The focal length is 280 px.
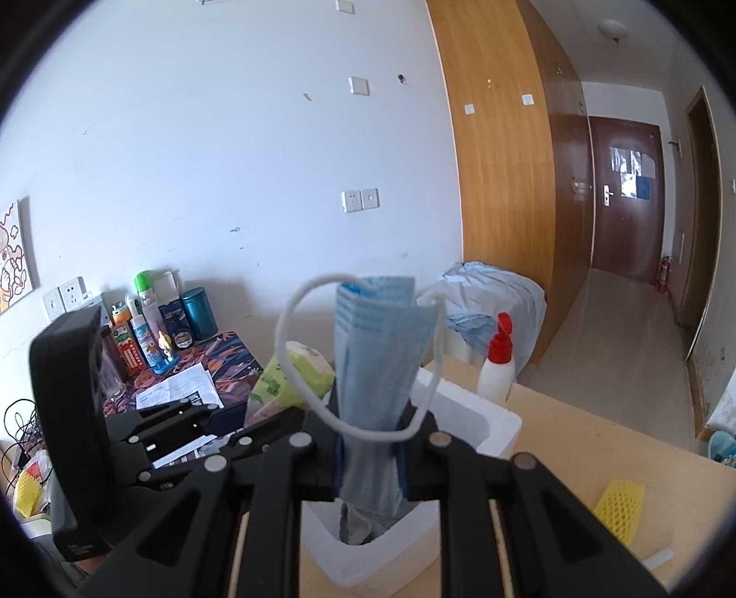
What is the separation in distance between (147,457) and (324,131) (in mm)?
1103

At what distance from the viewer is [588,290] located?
2.31 metres

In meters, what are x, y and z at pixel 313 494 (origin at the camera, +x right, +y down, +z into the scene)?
(-0.016, 0.051, 0.067)

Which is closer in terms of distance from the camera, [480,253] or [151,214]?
[151,214]

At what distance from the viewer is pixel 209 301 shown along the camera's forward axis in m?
0.81

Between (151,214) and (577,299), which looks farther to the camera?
(577,299)

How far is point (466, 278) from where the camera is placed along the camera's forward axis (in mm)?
1506

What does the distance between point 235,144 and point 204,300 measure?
20.09 inches

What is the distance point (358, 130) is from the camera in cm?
98.3

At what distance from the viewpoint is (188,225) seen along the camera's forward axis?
2.313ft

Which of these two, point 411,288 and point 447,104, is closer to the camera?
point 411,288

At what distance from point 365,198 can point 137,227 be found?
87.2 centimetres

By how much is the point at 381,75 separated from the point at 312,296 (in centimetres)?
107.2

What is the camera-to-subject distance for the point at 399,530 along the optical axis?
0.419 ft

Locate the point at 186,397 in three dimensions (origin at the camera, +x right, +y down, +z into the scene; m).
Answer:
(-0.394, 0.181, 0.498)

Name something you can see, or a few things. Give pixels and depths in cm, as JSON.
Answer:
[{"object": "folded blue face mask", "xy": [375, 368], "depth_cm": 7.2}]

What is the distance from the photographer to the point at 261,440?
138 millimetres

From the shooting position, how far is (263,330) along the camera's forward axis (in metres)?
0.97
